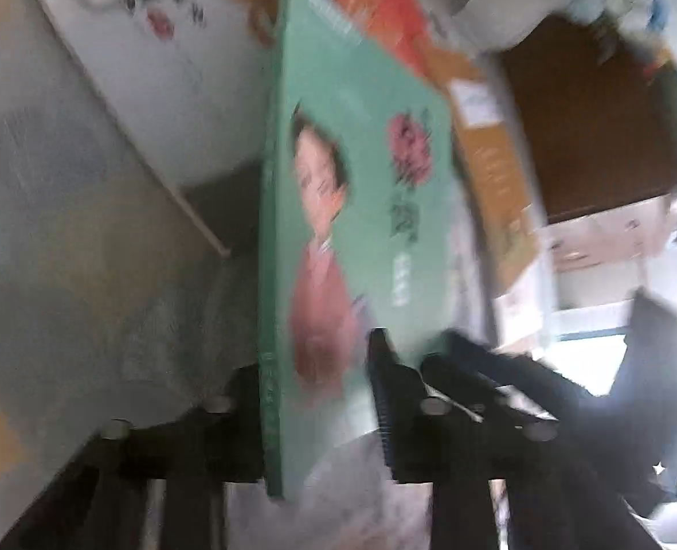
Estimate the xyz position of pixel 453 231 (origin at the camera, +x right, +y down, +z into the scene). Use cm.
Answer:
(8.3, -3.0, 24.5)

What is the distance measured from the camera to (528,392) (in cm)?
20.4

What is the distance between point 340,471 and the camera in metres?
0.159

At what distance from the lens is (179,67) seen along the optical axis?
0.415ft

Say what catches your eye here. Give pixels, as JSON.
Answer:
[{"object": "book", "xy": [354, 209]}]

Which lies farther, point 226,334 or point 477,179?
point 477,179

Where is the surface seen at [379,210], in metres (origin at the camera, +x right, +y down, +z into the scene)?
(0.019, -0.029, 0.158)

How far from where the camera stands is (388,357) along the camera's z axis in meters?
0.101

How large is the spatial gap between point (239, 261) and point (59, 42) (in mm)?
131

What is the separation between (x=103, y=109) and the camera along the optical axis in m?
0.105

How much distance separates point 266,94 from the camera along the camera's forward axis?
157 millimetres

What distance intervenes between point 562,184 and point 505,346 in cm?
30.5

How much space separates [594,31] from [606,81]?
0.083m

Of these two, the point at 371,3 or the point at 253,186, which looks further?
the point at 371,3

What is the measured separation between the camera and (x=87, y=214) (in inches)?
3.98

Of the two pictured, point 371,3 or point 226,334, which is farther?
point 371,3

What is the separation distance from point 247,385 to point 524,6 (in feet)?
1.732

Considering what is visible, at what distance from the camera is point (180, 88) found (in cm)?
12.7
